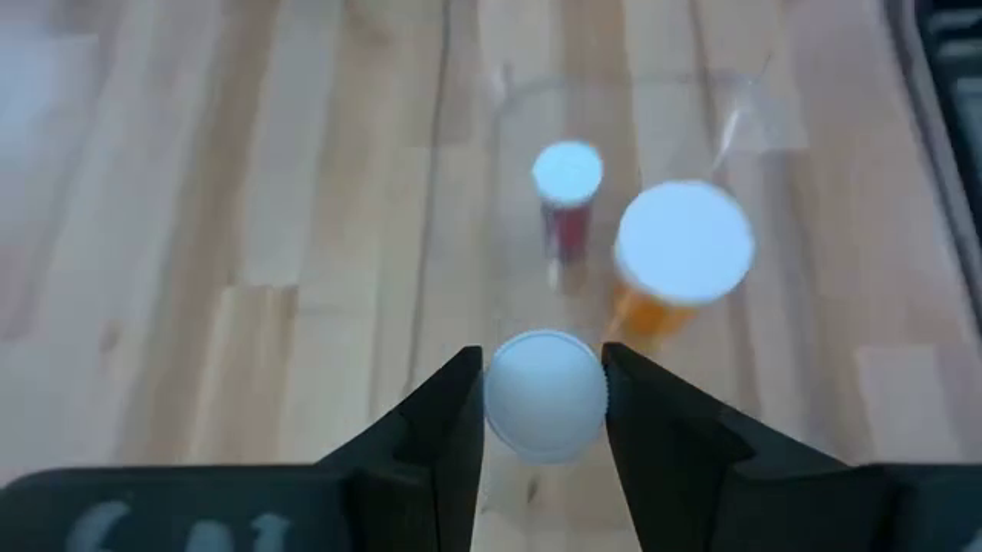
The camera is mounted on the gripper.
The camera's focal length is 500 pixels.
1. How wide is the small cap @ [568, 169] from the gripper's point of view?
2.6 centimeters
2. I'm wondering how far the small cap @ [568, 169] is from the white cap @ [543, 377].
11.0 centimeters
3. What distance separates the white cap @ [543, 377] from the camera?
9.8 centimeters
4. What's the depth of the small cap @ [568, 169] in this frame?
18.8 centimeters
